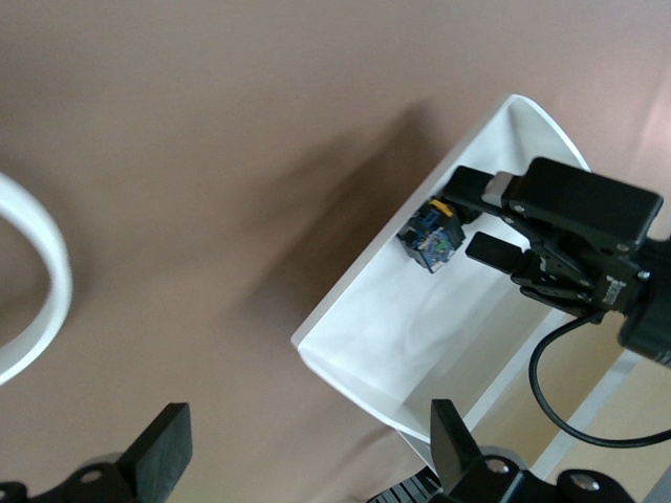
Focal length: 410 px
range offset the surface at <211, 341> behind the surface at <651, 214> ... 5.3 in
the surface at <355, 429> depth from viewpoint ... 22.7 in
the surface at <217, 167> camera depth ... 11.1 in
